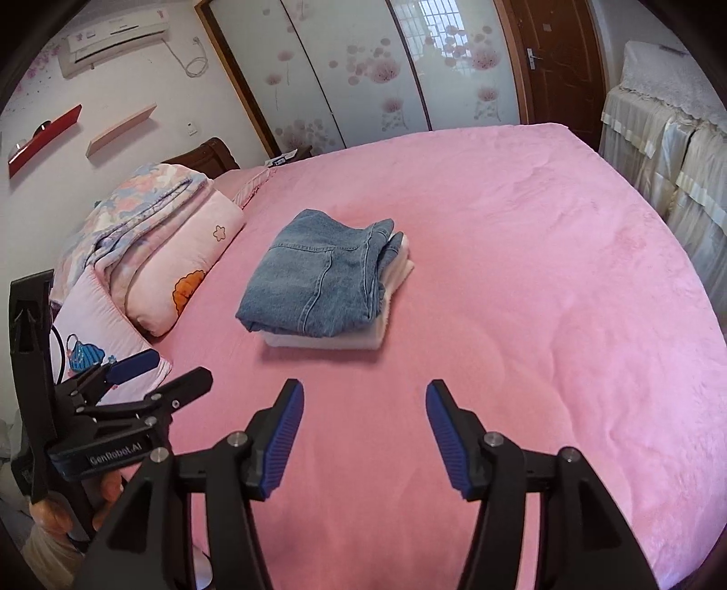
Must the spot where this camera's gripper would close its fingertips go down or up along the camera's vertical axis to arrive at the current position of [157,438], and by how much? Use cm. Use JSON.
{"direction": "down", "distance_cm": 2.2}

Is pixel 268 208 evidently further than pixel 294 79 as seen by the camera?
No

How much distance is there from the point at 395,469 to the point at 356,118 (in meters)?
2.25

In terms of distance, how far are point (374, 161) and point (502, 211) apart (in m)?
0.69

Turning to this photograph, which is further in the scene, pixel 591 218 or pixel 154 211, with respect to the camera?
pixel 154 211

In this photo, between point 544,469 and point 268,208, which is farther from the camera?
point 268,208

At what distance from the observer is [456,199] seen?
665 mm

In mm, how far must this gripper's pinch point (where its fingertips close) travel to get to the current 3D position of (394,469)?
245

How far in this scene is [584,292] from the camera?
14.22 inches

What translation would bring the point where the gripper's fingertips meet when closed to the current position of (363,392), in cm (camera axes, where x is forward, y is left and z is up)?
(27.1, 0.1, -8.1)

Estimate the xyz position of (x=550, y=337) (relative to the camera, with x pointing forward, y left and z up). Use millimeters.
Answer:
(344, -276, -36)

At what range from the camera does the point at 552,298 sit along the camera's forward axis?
1.257 feet

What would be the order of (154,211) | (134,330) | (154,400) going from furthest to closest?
1. (154,211)
2. (134,330)
3. (154,400)

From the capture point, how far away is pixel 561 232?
460 mm

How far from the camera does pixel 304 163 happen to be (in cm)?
142.5

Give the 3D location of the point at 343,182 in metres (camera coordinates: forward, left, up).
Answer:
(1.006, 0.077, 0.513)

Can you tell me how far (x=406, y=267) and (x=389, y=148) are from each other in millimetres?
898

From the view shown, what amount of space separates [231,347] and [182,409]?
0.19 metres

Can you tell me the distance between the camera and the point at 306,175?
1256 millimetres

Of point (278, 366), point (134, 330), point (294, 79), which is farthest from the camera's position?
point (294, 79)

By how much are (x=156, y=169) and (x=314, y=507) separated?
1192 millimetres

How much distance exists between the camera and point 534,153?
721 mm

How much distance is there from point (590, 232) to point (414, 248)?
1.334ft

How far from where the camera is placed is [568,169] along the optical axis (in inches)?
23.64

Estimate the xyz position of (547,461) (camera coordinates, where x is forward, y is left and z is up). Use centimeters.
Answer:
(7.0, -6.3, -5.1)

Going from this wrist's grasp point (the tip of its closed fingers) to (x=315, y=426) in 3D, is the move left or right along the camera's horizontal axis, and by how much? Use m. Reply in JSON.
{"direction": "left", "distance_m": 0.073}

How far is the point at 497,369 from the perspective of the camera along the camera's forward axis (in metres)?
0.35
